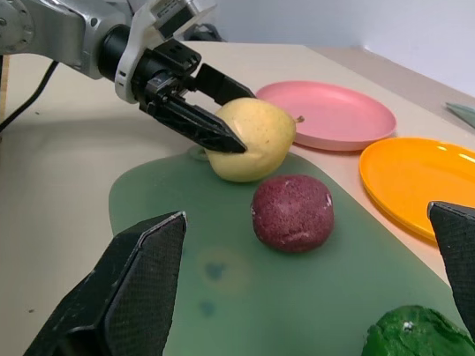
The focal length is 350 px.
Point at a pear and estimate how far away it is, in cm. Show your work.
Location: (263, 125)
Edge pixels: (240, 181), (261, 100)
Size in the image = sqrt((261 - 240)**2 + (181 - 100)**2) = 84 px
Real size ~ 7.3 cm
Depth = focal length * real size / size in the image = 350 * 7.3 / 84 = 30.4 cm
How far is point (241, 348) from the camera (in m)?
0.201
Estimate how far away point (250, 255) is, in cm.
26.2
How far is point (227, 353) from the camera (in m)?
0.197
